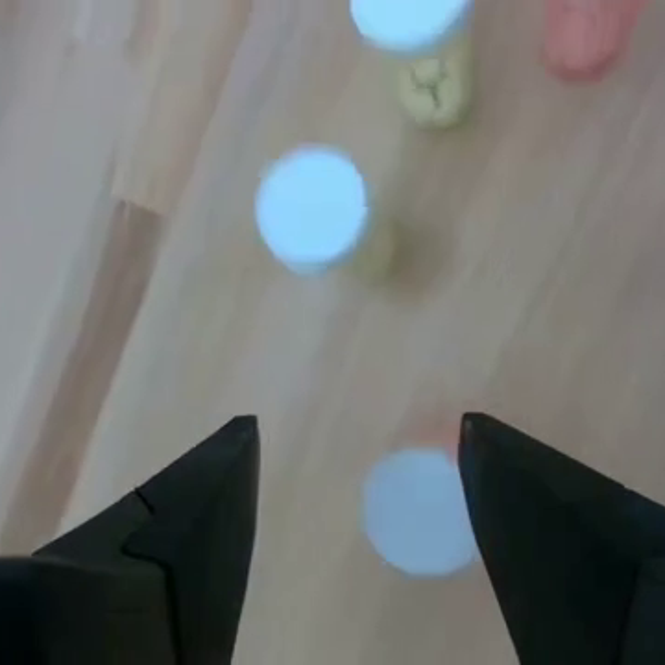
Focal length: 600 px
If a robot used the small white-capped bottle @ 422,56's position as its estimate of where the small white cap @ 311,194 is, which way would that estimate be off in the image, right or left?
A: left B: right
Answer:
B
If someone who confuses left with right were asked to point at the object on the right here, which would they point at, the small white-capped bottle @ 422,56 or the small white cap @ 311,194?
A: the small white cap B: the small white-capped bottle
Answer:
A
